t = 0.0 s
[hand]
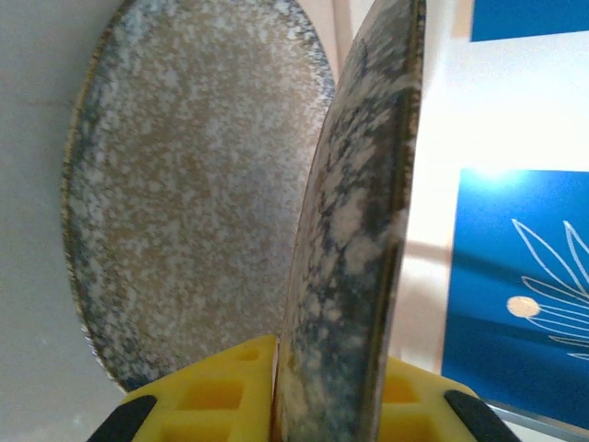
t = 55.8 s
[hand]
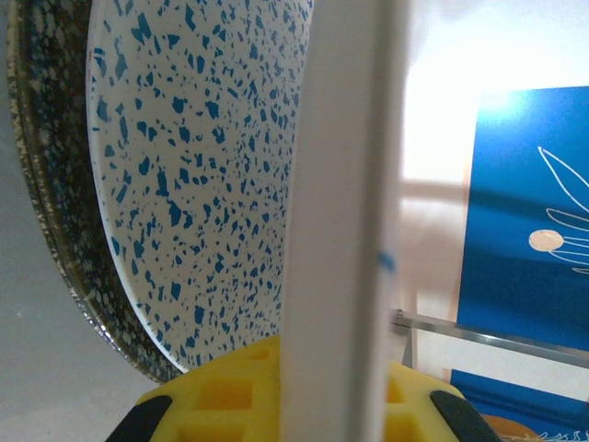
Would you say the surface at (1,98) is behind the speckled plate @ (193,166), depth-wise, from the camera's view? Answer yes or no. no
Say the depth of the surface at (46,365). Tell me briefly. 12.2 cm.
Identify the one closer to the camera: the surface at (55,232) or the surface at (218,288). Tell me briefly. Going with the surface at (55,232).
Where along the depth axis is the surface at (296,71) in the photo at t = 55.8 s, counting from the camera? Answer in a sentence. The surface at (296,71) in the photo at t = 55.8 s sits about 19.7 cm away.
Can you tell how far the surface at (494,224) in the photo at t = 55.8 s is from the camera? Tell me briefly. 44.2 cm from the camera.
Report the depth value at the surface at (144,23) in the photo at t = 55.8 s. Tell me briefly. Somewhere near 10.2 cm.
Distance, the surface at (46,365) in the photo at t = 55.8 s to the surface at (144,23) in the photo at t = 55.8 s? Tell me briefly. Straight line: 11.5 cm.
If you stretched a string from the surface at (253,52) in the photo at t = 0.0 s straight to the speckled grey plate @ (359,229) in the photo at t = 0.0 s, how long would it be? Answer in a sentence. My estimate is 19.6 cm.
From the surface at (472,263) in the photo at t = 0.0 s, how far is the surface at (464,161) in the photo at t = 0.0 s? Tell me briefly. approx 13.9 cm
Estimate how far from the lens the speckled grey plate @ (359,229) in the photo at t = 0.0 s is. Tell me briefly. Somewhere near 4.8 cm.
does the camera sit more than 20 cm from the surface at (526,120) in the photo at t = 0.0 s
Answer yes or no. yes
